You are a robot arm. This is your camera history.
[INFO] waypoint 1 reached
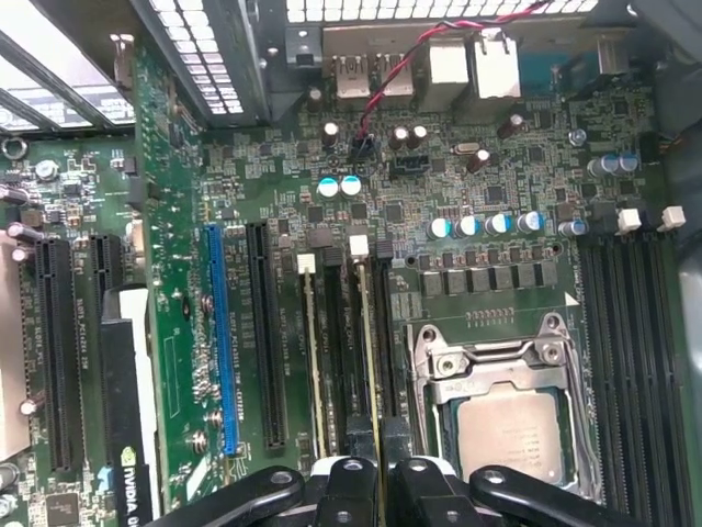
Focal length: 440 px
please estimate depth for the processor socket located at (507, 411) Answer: approx. 18.2 centimeters
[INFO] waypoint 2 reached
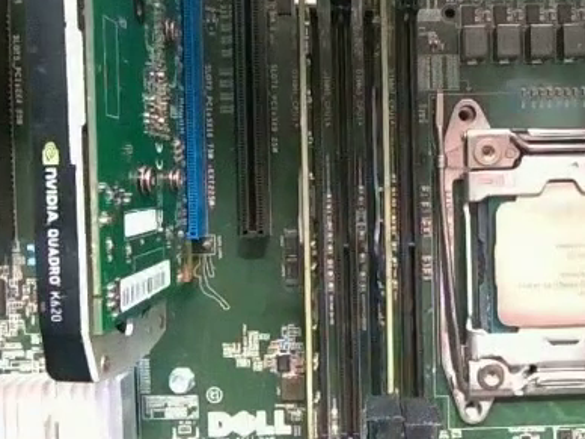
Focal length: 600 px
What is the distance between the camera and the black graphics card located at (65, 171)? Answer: approx. 12.6 centimeters
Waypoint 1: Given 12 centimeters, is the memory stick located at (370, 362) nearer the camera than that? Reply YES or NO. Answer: NO
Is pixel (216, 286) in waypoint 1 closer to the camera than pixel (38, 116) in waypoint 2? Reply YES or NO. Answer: NO
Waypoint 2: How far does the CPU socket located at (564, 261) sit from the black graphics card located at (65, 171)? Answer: approx. 14.1 centimeters
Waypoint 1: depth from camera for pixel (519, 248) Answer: approx. 19.1 centimeters
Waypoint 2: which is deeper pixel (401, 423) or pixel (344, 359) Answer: pixel (344, 359)
